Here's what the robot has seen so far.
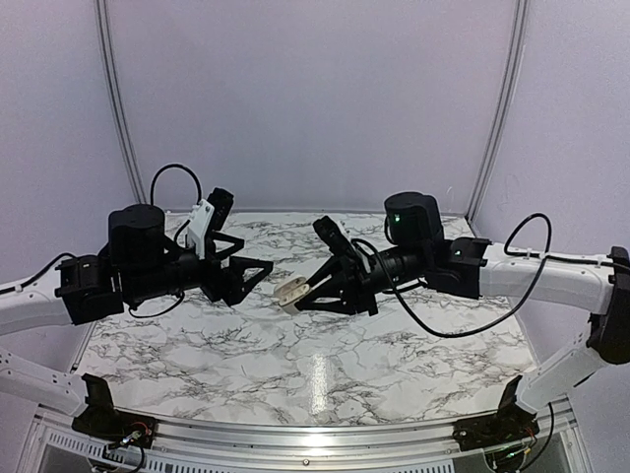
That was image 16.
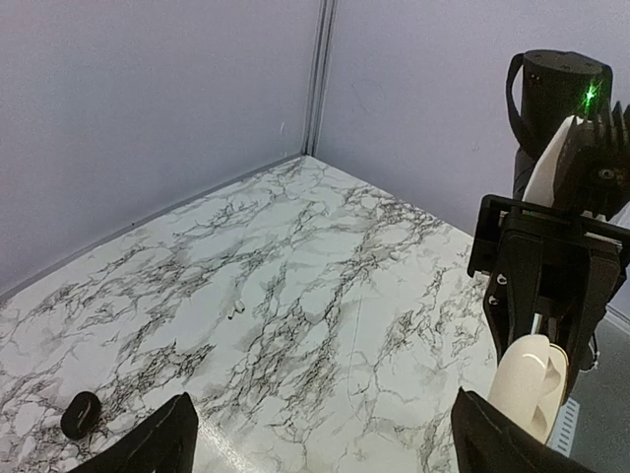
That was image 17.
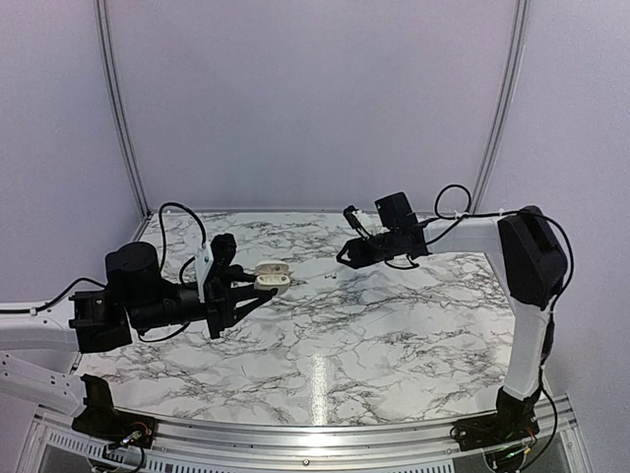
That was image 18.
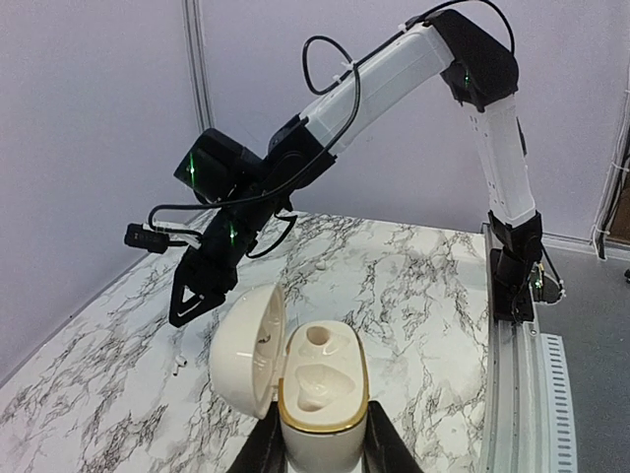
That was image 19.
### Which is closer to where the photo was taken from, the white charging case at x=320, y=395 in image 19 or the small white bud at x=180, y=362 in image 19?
The white charging case.

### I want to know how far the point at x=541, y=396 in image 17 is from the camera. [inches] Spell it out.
Four inches.

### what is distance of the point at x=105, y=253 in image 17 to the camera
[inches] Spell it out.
Twenty inches.

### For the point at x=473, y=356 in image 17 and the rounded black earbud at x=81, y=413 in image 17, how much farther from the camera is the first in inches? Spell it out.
Seven inches.

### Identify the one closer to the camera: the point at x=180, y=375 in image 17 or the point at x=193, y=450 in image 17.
The point at x=193, y=450 in image 17.

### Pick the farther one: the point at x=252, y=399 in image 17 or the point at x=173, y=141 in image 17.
The point at x=173, y=141 in image 17.

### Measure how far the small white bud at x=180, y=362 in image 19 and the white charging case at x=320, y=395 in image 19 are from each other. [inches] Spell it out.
Seventeen inches.

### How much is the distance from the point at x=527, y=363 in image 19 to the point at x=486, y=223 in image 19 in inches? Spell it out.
Sixteen inches.

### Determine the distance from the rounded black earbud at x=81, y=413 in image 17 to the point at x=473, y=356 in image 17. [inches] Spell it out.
Twenty-one inches.

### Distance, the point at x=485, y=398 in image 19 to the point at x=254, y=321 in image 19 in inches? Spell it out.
Fifteen inches.

